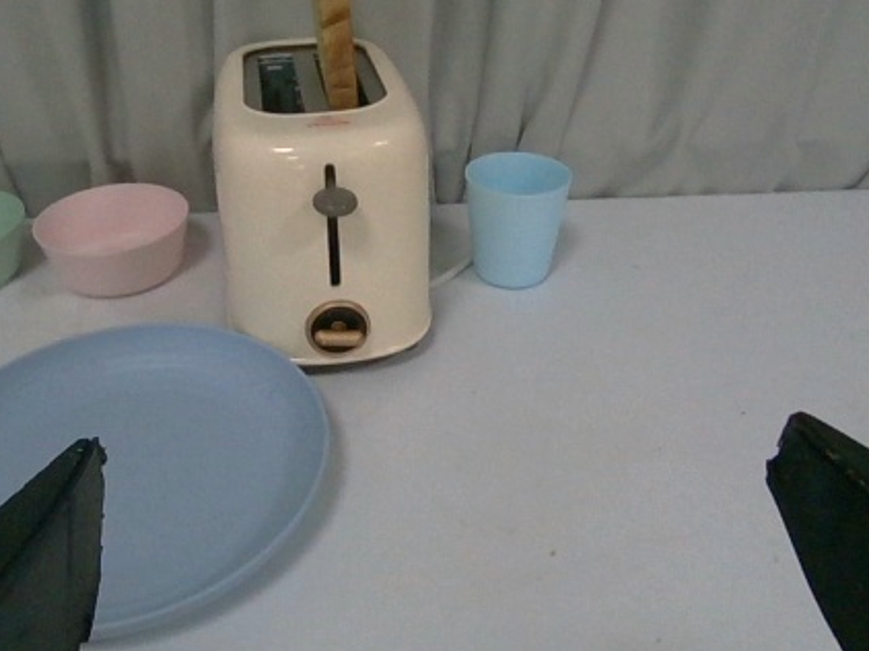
Is the gripper currently to the right of the blue plate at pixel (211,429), so that it must move left? Yes or no?

yes

Left or right of the gripper: the cream toaster?

left

